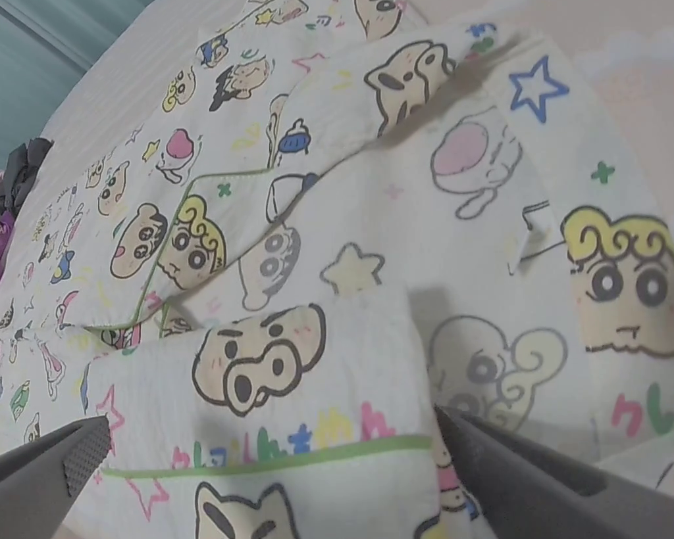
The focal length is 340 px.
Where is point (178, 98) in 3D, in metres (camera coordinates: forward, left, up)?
(0.258, 0.136, 0.154)

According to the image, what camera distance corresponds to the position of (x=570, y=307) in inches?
3.56

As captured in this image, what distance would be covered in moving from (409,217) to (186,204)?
110 millimetres

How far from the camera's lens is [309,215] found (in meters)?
0.144

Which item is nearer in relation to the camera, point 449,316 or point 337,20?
point 449,316

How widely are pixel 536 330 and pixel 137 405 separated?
0.448 feet

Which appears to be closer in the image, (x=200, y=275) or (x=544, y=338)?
(x=544, y=338)

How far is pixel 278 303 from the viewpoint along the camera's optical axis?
0.140m

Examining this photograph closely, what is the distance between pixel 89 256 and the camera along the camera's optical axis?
9.84 inches

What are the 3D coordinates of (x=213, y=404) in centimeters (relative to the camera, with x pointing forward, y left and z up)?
(9.8, 3.7, -4.3)

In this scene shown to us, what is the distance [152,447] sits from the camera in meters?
0.102

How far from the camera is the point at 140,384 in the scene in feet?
0.374

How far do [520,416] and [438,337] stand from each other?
0.033 metres

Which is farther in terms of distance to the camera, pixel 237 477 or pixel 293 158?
pixel 293 158

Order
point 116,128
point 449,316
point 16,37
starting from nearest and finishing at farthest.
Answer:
point 449,316 → point 116,128 → point 16,37

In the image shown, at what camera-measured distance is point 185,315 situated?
160 millimetres

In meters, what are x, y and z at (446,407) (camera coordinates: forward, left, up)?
(0.093, -0.032, -0.038)

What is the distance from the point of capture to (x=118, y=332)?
17.7cm

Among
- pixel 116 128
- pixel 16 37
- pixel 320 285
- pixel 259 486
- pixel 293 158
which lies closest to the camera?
pixel 259 486

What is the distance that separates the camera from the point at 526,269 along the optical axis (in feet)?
0.328

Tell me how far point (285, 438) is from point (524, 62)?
16.0 cm

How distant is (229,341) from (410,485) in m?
0.068

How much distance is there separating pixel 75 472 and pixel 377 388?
0.078 m
